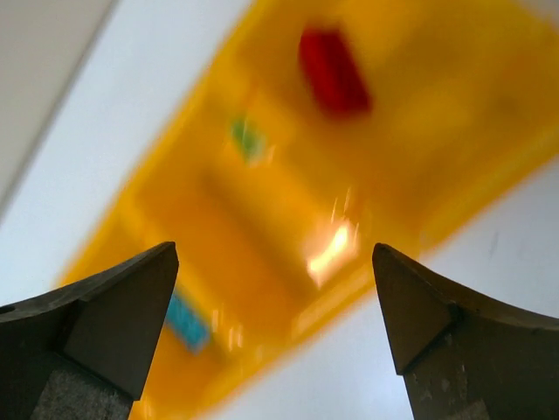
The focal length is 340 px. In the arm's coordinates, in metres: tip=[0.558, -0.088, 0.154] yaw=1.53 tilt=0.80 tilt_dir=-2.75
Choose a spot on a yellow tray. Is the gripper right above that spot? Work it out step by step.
Yellow tray: pixel (274, 231)
Where the gripper would land: (345, 208)
Error right in the picture ~ -0.060 m
Error up in the picture ~ -0.023 m
Picture right, in the arm's axes = (cos(yaw), sin(yaw)) = (cos(1.53), sin(1.53)) = (0.041, 0.999)
Picture up, in the arm's axes = (-sin(yaw), cos(yaw)) = (-0.999, 0.041)
Move = error right * picture right + error up * picture up = -0.060 * (0.041, 0.999) + (-0.023) * (-0.999, 0.041) = (0.021, -0.061) m
New position = tip + move = (0.558, -0.088) + (0.021, -0.061) = (0.579, -0.149) m
Distance to move = sqrt(0.021**2 + (-0.061)**2) = 0.065 m
Lined up (within 0.02 m)? 0.065 >= 0.02, so no
